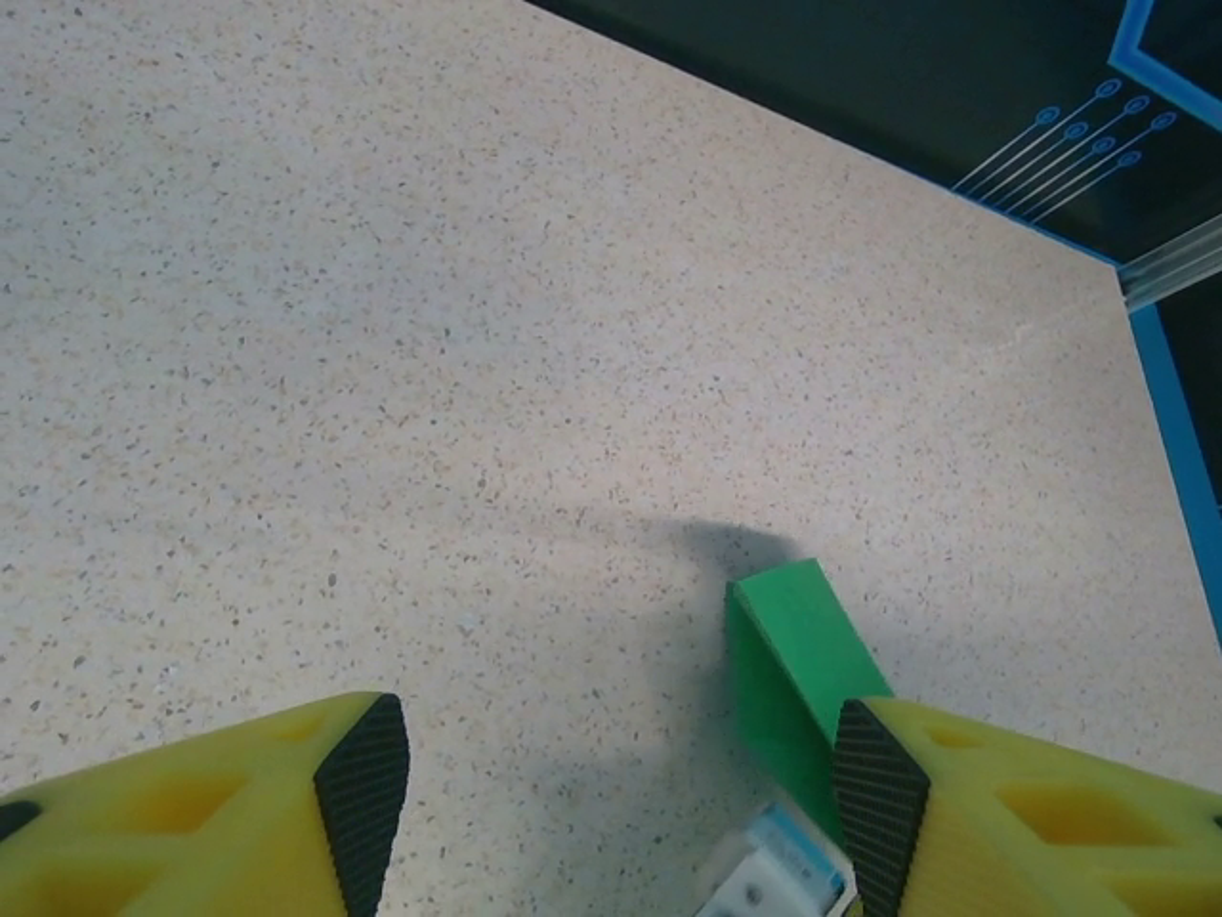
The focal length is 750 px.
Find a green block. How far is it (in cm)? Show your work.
Pixel: (795, 658)
Endpoints: (744, 737), (873, 663)
Size in the image = sqrt((873 - 744)^2 + (737 - 663)^2) = 149 px
Real size: about 7.8 cm
Depth = focal length * real size / size in the image = 750 * 7.8 / 149 = 39.3 cm
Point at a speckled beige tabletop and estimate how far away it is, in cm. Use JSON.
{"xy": [384, 285], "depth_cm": 38.7}
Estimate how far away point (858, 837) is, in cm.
8.6
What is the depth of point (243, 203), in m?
0.367
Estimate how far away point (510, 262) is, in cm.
42.7
